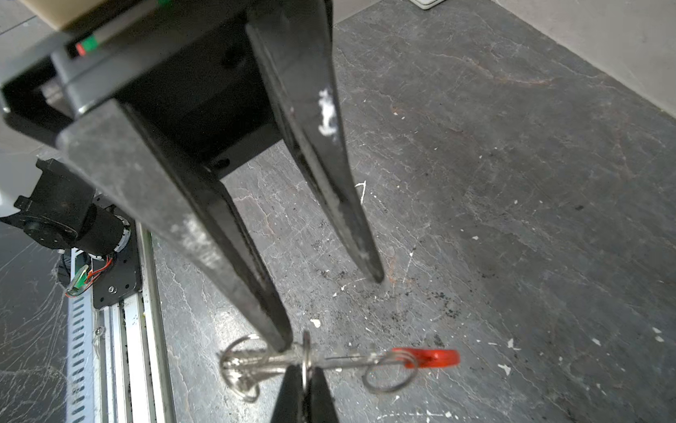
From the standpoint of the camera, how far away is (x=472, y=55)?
1.622 feet

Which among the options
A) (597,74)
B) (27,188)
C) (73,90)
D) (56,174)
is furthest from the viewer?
(597,74)

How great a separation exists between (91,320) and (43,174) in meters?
0.199

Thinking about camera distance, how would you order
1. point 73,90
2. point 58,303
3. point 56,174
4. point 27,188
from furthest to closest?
point 58,303 > point 56,174 > point 27,188 > point 73,90

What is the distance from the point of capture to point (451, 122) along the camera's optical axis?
43.8 centimetres

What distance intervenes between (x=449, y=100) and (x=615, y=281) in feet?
0.958

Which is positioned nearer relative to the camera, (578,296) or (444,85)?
(578,296)

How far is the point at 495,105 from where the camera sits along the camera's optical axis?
1.451ft

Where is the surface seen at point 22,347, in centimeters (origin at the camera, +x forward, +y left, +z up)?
(34.0, 46.0, -18.5)

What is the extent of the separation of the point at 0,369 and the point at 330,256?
496 mm

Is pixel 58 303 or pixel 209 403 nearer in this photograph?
pixel 209 403

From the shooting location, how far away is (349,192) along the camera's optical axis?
0.084 meters

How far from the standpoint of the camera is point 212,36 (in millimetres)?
78

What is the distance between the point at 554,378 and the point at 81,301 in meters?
0.597

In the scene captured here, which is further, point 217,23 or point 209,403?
point 209,403

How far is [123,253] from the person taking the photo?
0.385m

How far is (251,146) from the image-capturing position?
0.126m

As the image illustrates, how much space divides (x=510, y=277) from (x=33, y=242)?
73.4 cm

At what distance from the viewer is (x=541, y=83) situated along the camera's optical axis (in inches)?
17.77

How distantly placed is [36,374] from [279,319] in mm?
499

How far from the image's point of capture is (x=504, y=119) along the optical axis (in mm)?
430

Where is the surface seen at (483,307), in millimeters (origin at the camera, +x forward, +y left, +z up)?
(319, -158, -100)

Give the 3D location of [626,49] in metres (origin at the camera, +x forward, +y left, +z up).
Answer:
(0.438, -0.391, 0.206)
